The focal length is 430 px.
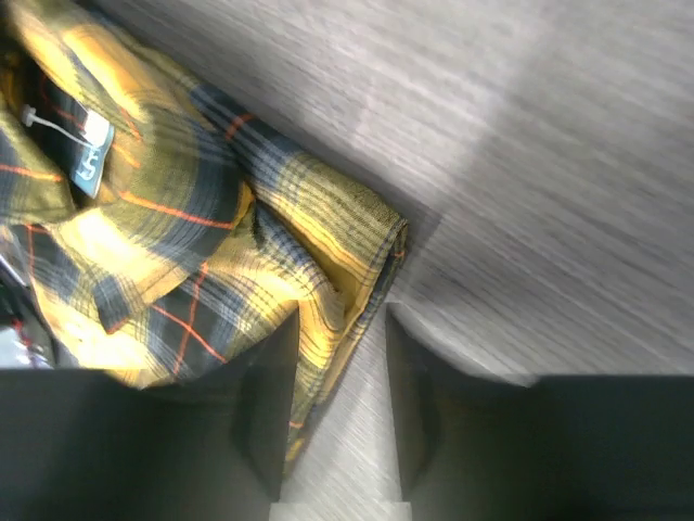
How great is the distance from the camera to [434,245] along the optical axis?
14.1 cm

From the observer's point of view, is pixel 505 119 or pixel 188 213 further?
pixel 188 213

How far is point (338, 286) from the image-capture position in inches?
5.93

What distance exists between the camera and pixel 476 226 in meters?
0.13

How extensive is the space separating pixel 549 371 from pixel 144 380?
212mm

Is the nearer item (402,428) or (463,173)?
(402,428)

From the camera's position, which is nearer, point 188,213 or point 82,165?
point 188,213

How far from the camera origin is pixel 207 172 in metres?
0.14

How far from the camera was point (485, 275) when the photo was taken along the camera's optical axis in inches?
5.28

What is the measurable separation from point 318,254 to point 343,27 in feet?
0.24

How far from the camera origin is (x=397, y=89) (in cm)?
13.0

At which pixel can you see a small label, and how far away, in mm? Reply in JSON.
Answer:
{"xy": [91, 151], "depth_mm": 191}

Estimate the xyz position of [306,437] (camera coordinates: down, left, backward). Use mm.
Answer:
(96, 23, -228)

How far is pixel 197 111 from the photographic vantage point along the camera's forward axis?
152mm

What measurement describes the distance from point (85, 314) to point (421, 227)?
0.21 m

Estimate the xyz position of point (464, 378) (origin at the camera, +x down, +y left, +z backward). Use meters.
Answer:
(0.023, -0.023, -0.082)

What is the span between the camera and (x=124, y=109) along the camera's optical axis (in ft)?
0.47
